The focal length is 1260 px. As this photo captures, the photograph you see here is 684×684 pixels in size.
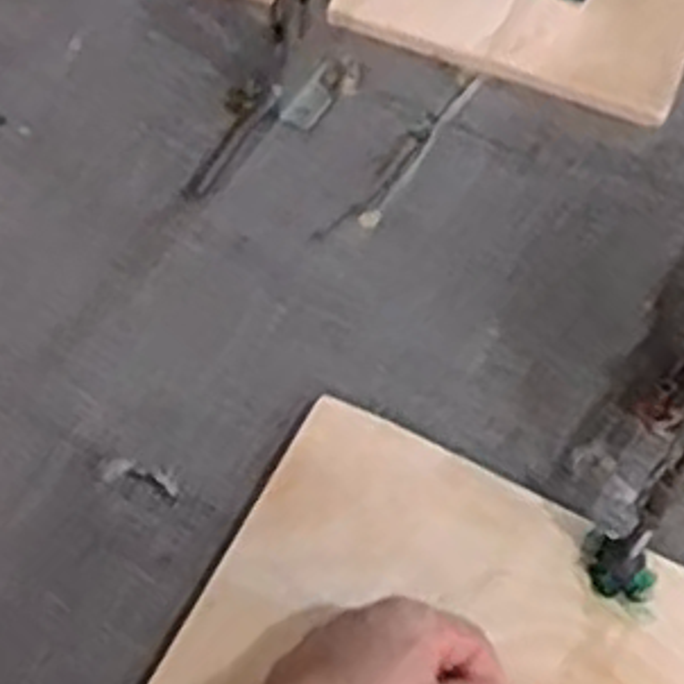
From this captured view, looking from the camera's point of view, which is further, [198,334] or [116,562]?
[198,334]

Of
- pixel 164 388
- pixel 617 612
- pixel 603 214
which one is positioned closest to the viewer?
pixel 617 612

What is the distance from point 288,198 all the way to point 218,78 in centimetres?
12.4

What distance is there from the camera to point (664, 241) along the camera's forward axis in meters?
0.853

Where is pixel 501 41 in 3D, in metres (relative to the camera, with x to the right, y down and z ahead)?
(0.119, -0.223, 0.944)

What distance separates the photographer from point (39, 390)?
74.4cm

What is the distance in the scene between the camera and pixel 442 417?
75.1 cm

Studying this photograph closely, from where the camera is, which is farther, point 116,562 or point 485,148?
point 485,148

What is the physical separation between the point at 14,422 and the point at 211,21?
0.368m

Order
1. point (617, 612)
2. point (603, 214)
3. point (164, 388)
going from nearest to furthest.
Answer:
point (617, 612)
point (164, 388)
point (603, 214)

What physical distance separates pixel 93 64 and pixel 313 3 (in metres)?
0.171

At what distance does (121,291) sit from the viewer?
2.605 feet

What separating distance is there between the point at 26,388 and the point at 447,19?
43.3 centimetres

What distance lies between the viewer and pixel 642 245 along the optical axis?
2.786ft

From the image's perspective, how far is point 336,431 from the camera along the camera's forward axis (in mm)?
721

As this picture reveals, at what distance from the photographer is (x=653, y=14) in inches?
38.17

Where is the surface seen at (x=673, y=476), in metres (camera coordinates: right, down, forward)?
(0.161, 0.066, 0.610)

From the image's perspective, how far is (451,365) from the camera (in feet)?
2.541

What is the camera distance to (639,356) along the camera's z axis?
0.791 meters

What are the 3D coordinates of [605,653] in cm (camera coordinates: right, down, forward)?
(13.7, 16.2, 64.9)

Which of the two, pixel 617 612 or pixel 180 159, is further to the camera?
pixel 180 159

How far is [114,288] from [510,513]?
28.6cm

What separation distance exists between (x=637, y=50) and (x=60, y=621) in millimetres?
595
